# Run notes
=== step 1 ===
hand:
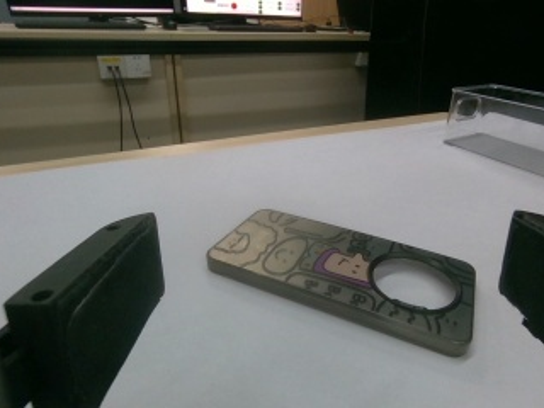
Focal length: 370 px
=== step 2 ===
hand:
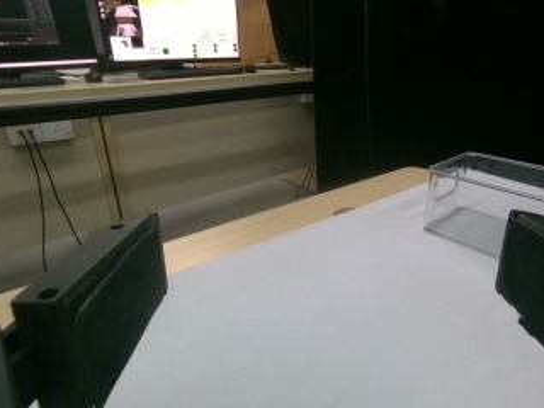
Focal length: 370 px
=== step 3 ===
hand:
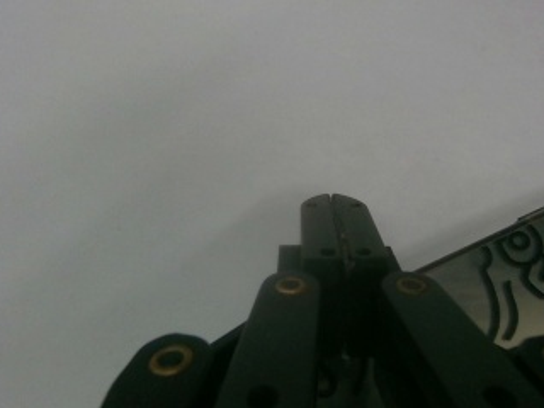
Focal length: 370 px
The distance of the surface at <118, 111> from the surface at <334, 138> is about 3 inches.
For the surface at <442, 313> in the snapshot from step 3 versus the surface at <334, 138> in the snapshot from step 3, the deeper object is the surface at <334, 138> in the snapshot from step 3.
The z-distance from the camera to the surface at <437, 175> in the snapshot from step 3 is 5 inches.
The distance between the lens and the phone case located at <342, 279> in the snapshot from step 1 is 9 inches.
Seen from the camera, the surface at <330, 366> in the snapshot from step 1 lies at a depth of 7 inches.
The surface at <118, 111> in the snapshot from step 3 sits 5 inches from the camera.
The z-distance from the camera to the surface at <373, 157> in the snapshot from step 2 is 60 inches.
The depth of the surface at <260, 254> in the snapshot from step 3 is 4 inches.
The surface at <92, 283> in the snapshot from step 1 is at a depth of 3 inches.
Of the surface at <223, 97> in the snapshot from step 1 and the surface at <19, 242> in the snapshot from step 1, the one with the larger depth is the surface at <223, 97> in the snapshot from step 1.
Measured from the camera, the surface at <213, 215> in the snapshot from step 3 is 5 inches away.
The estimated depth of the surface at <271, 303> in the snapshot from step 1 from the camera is 9 inches.
